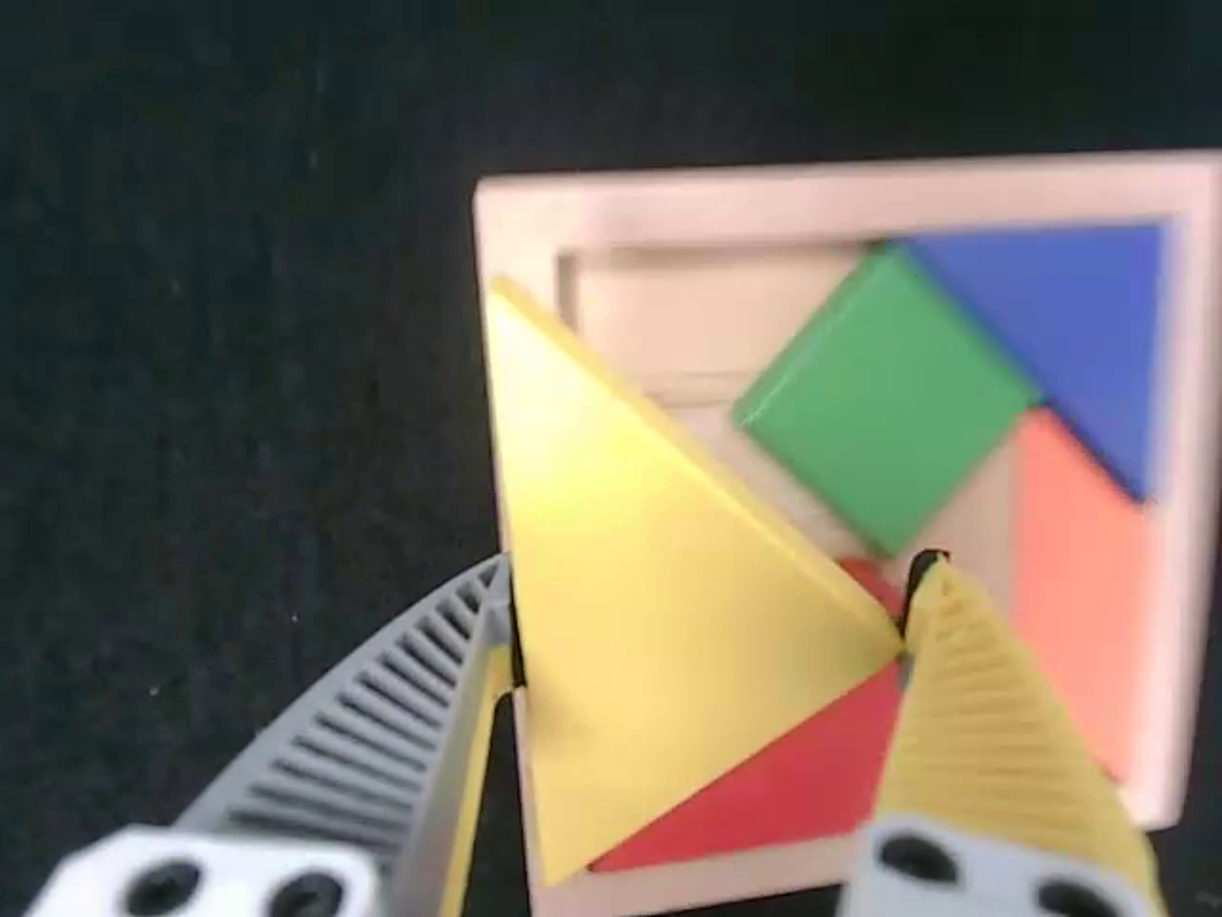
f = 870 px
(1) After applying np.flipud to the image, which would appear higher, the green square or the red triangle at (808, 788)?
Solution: the red triangle
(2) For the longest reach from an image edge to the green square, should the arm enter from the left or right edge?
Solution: left
